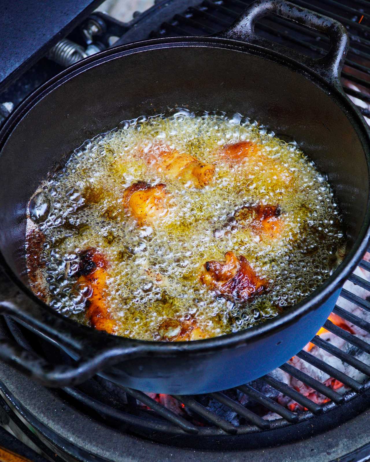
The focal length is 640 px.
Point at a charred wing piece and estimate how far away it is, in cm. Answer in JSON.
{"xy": [97, 288], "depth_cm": 46.6}
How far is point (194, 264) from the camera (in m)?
0.479
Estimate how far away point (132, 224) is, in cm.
50.1
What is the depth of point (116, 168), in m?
0.538
